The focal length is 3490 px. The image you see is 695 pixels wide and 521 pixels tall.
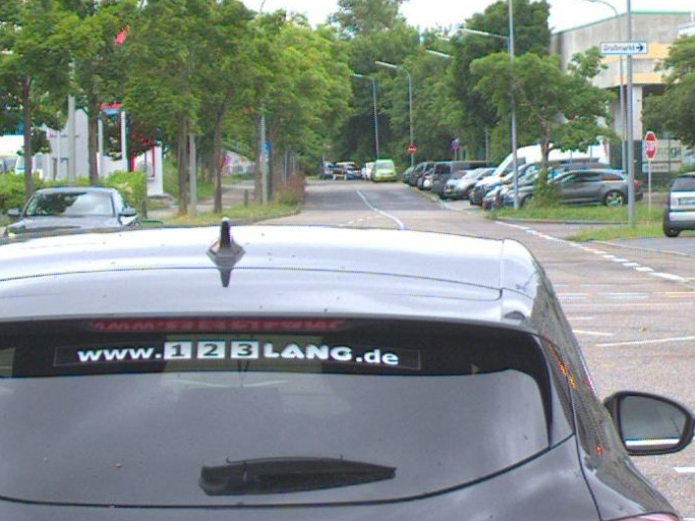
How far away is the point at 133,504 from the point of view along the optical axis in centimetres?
542

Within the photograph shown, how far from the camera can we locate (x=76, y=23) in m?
68.1

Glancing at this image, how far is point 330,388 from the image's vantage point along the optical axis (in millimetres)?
5733

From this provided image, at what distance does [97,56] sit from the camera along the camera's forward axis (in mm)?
67284
